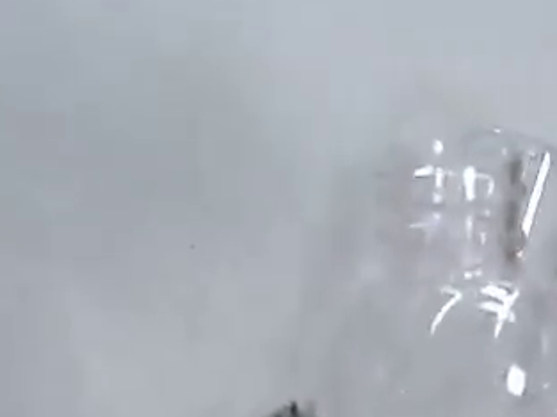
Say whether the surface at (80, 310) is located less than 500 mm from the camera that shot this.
yes
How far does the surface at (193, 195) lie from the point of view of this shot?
232 mm
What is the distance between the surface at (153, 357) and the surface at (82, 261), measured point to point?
33 mm
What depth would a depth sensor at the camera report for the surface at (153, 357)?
222 mm
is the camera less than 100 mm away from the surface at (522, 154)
no
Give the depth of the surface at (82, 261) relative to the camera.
229 mm
